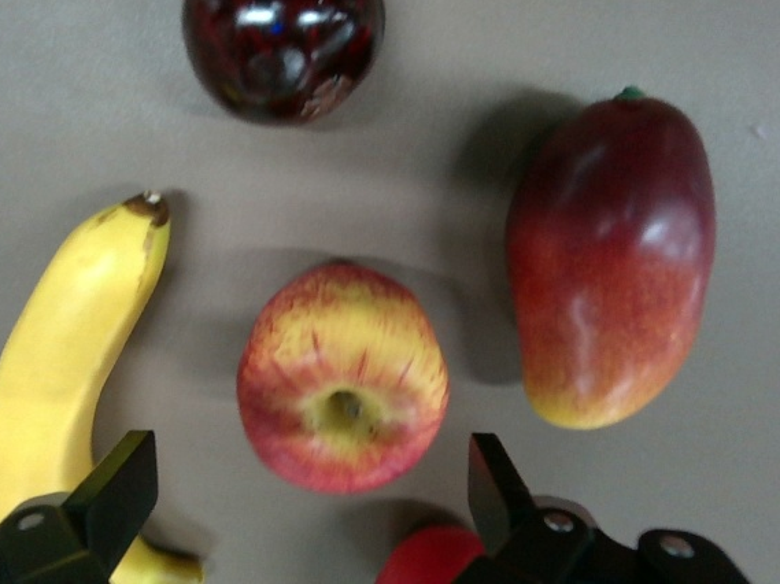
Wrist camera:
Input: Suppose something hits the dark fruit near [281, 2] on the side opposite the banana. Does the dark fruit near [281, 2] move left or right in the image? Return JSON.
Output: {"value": "left"}
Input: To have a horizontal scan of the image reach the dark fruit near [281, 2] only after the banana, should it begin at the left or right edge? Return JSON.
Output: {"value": "left"}
